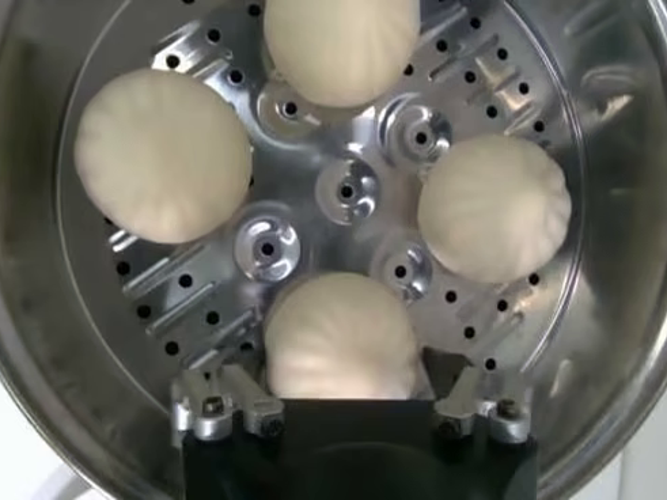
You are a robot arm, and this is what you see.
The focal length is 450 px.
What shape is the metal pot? The metal pot is round.
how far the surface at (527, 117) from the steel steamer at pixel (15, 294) 24.7 cm
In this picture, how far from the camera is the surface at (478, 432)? 15.1 cm
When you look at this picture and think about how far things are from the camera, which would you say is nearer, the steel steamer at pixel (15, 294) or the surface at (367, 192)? the steel steamer at pixel (15, 294)
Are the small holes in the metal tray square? No, the small holes in the metal tray are round.
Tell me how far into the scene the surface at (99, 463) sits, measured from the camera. 14.8 cm
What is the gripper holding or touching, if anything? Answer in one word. Bun
